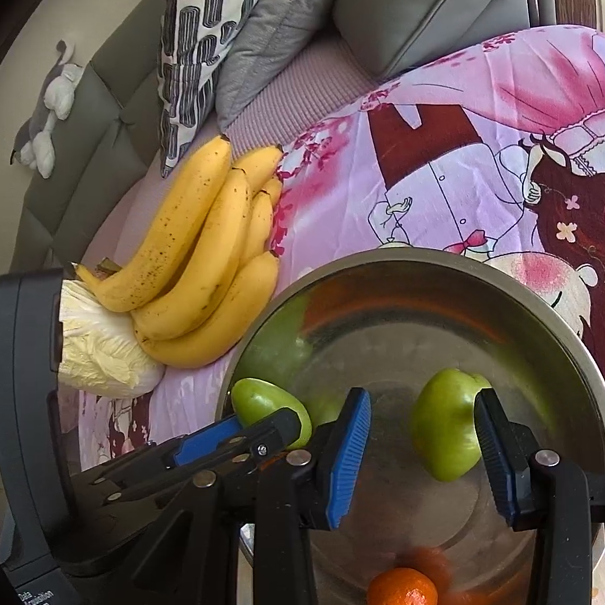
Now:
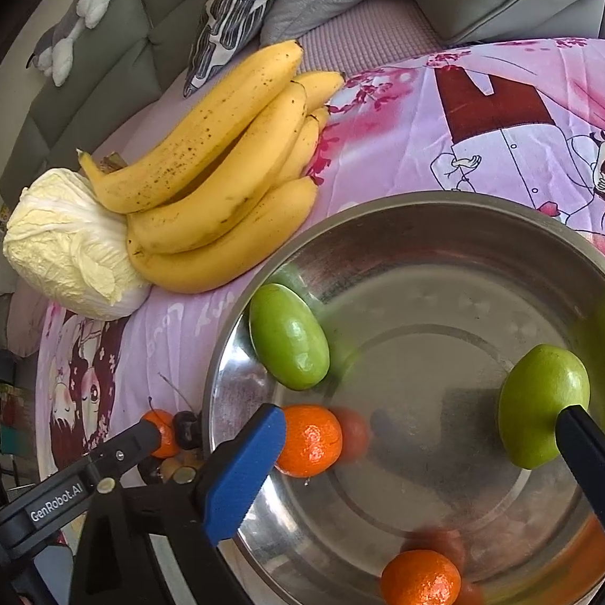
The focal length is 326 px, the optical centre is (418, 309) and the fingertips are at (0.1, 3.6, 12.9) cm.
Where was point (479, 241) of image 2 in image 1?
[407, 290]
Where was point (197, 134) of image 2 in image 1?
[163, 240]
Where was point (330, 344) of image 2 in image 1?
[305, 402]
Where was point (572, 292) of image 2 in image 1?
[499, 322]
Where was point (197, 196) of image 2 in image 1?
[178, 289]
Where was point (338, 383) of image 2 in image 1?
[318, 431]
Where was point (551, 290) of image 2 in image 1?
[481, 323]
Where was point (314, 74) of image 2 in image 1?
[255, 152]
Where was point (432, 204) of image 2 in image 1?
[358, 267]
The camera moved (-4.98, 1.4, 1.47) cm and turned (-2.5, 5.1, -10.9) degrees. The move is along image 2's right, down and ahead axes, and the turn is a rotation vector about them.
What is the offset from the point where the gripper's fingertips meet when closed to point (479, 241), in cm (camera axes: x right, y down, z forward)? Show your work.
Match in image 1: (407, 290)
Lens distortion: small
With the camera's turn undone = (407, 290) rotated by (2.5, -5.1, 10.9) degrees = (383, 271)
Disparity in x = 383 - 479 = -96 px
Pixels from centre = 383 - 418 = -35 px
Depth = (focal length * move right - pixels from centre * move ahead) / disparity = (326 * (-4.98) - (-35) * 1.47) / (-96) = (-1623.48 - (-51.45)) / (-96) = -1572.03 / (-96) = 16.4 cm
Right of the camera = (x - centre x) * depth / focal length = (479 - 418) * 16.4 / 326 = 3.1 cm
Down from the camera = (y - centre y) * depth / focal length = (241 - 309) * 16.4 / 326 = -3.4 cm
Offset = (right, down, depth) - fingertips = (3.1, -3.4, 16.4) - (0.1, 3.6, 12.9) = (3.0, -7.0, 3.5) cm
Would closing now pinch that exact spot? no
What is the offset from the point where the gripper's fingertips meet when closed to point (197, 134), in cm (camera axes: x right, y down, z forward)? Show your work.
Match in image 1: (163, 240)
Lens distortion: too large to triangulate
Estimated depth ~ 14.2 cm
Right of the camera ~ -13.4 cm
Down from the camera ~ -10.6 cm
Offset = (right, down, depth) - fingertips = (-13.4, -10.6, 14.2) - (0.1, 3.6, 12.9) = (-13.5, -14.2, 1.3) cm
Would closing now pinch that exact spot? no
